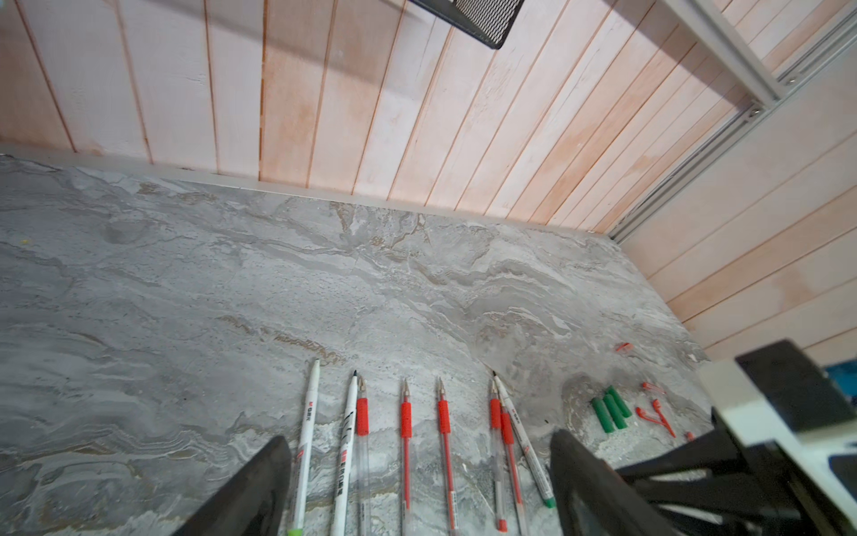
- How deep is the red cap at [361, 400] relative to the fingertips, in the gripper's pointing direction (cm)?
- Around 13.9 cm
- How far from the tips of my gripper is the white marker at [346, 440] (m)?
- Around 0.192 m
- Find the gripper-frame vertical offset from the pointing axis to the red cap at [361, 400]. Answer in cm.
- 13.8 cm down
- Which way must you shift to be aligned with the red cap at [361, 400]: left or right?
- Left
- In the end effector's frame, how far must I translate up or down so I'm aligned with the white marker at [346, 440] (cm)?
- 14.6 cm down
